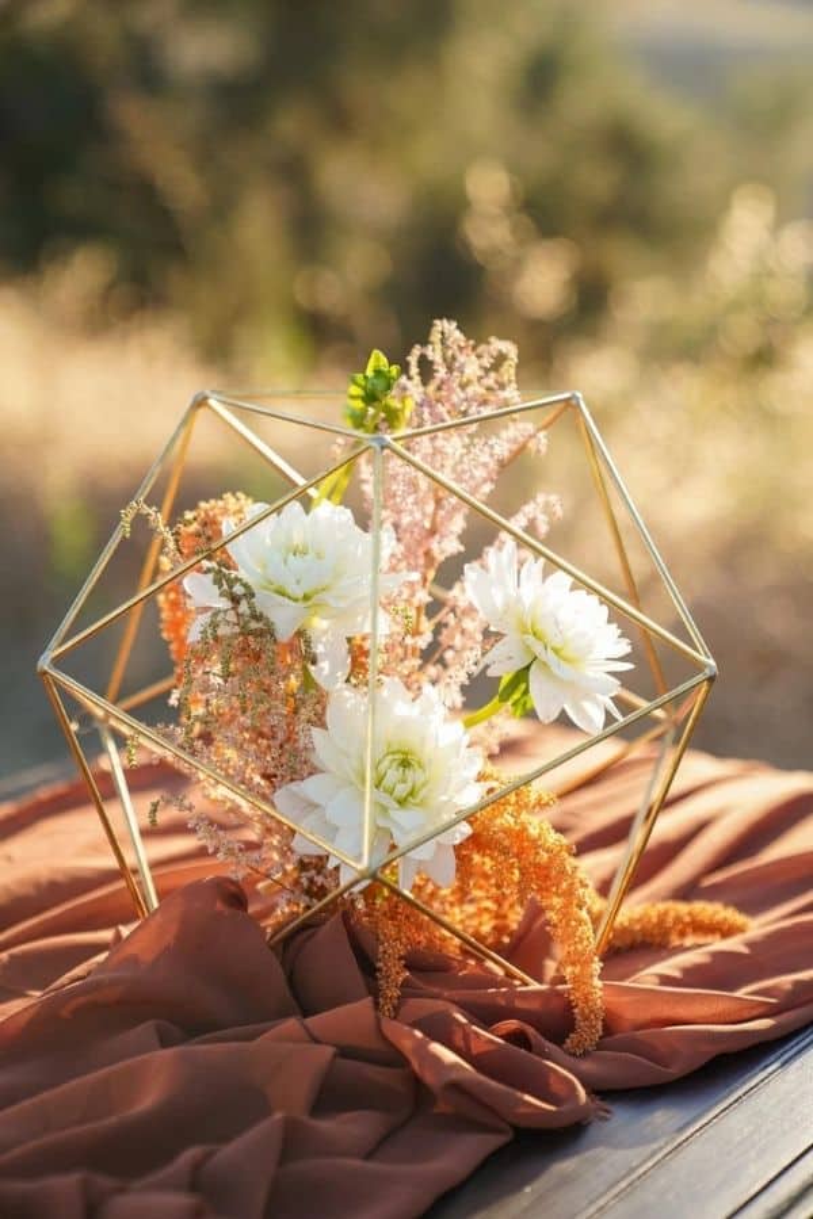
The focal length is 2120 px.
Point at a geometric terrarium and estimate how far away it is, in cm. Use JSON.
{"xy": [381, 658], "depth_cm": 83.8}
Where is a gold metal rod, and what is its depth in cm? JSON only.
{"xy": [374, 654], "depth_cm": 75.5}
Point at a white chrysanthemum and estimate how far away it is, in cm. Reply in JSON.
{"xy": [302, 581], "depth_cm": 79.4}
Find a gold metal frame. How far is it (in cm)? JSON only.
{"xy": [396, 446], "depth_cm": 79.1}
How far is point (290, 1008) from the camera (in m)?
0.838
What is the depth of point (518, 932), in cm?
91.6
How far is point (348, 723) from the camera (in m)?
0.796
